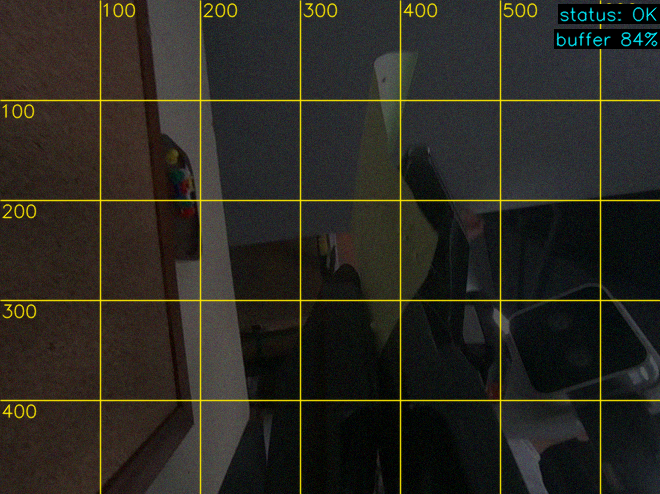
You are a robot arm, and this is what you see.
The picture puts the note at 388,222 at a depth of 0.073 meters.
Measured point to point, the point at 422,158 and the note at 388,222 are 0.034 meters apart.
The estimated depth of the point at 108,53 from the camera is 0.193 meters.
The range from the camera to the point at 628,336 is 0.160 meters.
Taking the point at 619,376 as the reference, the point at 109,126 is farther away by 0.030 meters.
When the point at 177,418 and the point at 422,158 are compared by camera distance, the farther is the point at 177,418.
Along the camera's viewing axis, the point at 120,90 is 0.205 meters out.
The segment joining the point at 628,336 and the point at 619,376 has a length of 0.017 meters.
